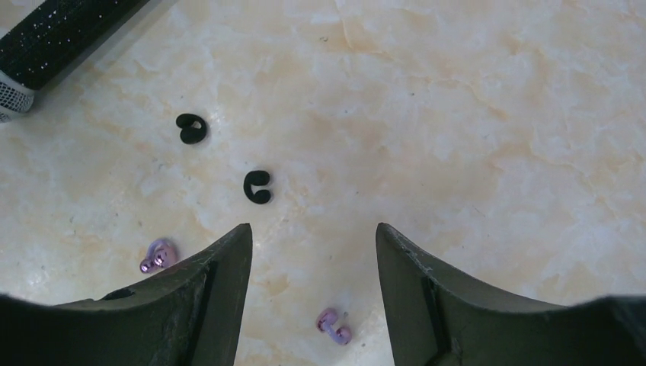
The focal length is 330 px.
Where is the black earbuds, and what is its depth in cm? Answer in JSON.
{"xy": [257, 187], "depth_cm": 26.6}
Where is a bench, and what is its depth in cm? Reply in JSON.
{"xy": [457, 114], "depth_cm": 26.0}
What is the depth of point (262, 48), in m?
0.28
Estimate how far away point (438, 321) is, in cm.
7.1
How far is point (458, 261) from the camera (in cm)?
24.8
